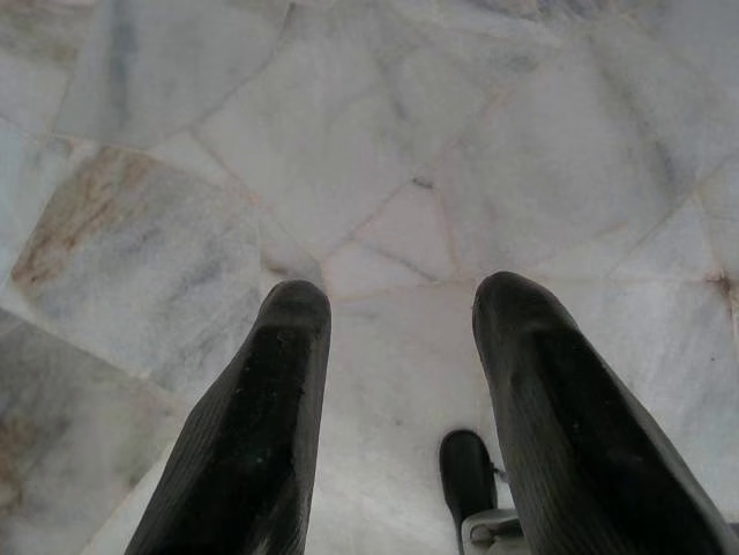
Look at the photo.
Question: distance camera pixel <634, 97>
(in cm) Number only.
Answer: 73.7

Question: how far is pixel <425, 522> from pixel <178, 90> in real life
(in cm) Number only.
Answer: 78.8

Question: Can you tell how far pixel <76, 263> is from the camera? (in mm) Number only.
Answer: 748

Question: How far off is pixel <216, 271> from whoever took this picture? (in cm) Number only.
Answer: 72.8

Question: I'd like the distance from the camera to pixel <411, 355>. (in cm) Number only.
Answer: 68.6

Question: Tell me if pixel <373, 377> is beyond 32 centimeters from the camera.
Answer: Yes.

